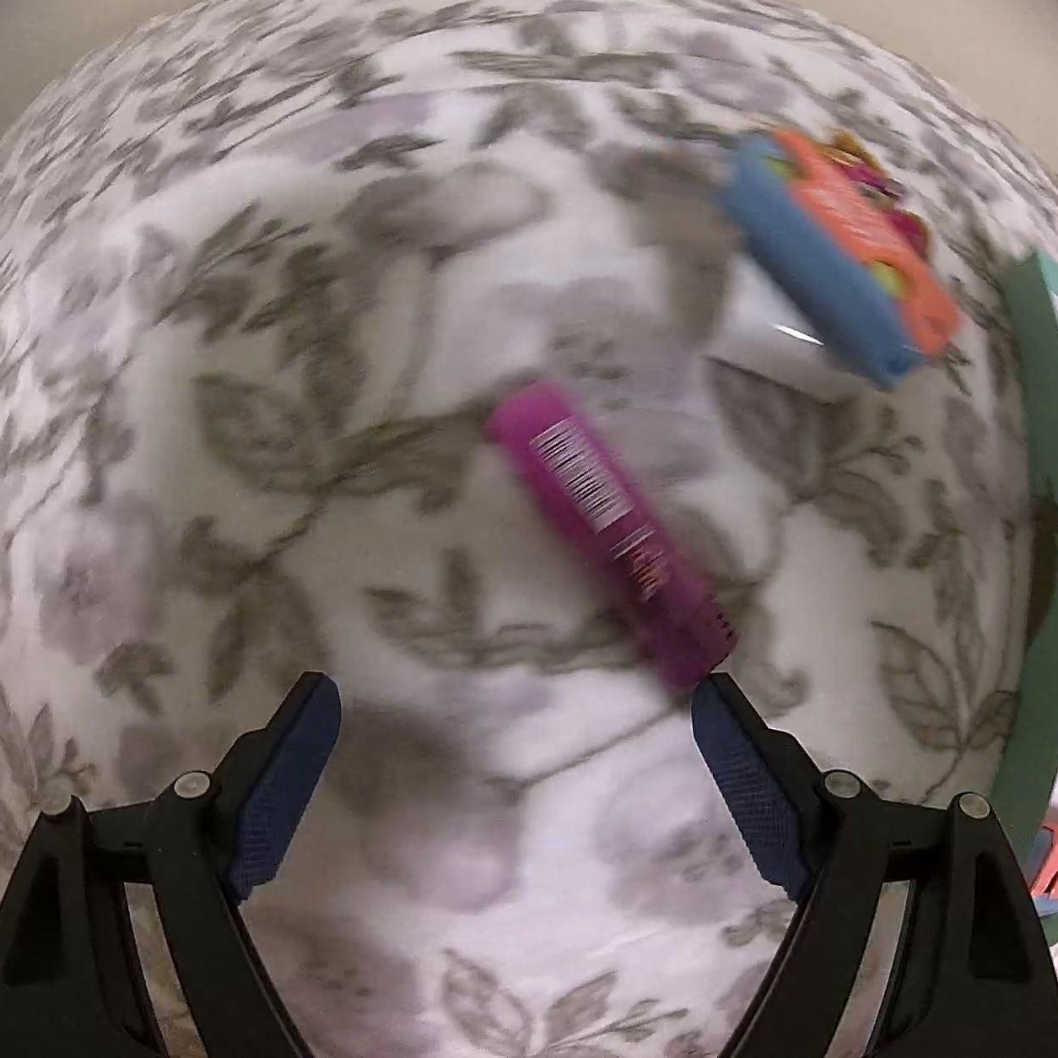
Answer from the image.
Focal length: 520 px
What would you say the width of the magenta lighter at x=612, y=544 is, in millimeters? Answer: The magenta lighter at x=612, y=544: about 20 mm.
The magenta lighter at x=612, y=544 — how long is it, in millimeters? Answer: Around 78 mm, longest side.
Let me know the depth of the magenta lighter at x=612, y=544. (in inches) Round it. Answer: Estimated at 4 in.
